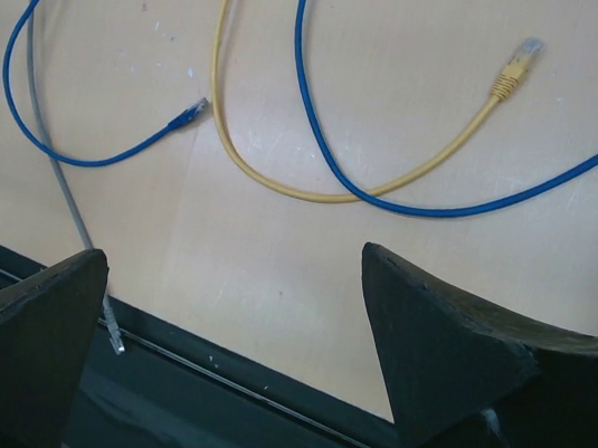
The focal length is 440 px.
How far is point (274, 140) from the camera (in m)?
0.38
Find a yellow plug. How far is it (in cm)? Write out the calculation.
Position in the image: (512, 75)
Endpoints: (495, 97), (539, 40)
Apparent span = sqrt((539 - 495)**2 + (97 - 40)**2) = 72 px
Physical span ~ 4.9 cm
Distance from the camera = focal length * physical span / apparent span = 440 * 4.9 / 72 = 29.9 cm
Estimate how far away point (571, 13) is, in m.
0.30
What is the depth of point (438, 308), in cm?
9.0
